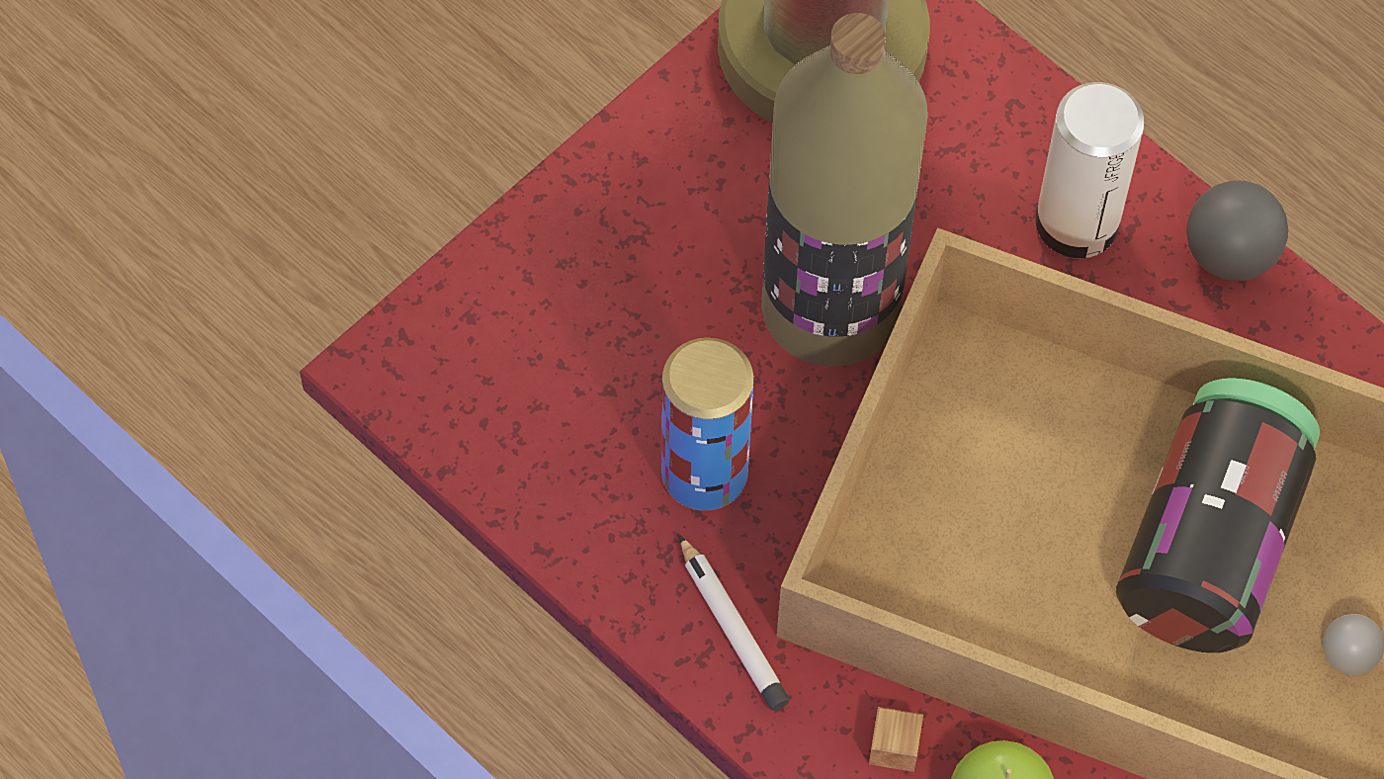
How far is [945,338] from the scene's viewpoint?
7.073 ft

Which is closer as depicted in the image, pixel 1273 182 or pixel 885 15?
pixel 885 15

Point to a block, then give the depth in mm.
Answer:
[896, 738], 2008 mm

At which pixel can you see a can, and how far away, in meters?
(706, 423), 1.992 meters

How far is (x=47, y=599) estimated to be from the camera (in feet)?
9.99

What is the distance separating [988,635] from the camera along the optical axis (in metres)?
2.06

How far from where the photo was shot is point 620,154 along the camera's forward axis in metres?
2.22

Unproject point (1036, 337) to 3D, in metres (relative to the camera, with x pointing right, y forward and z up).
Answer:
(0.216, 2.157, 0.033)

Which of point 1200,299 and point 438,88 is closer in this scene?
point 1200,299

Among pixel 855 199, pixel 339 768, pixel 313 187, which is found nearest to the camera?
pixel 339 768

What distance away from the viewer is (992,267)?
2106mm

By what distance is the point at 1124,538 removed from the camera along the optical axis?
2.10m

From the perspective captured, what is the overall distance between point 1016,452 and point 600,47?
1.28 meters

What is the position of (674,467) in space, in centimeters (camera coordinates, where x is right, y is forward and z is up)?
(-1.0, 206.2, -4.7)

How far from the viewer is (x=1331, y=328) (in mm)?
2166

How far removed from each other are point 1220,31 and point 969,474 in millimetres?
1326

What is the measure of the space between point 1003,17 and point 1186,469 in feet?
4.47

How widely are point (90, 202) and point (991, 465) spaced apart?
136.0 centimetres

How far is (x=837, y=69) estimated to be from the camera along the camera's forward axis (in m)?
1.90
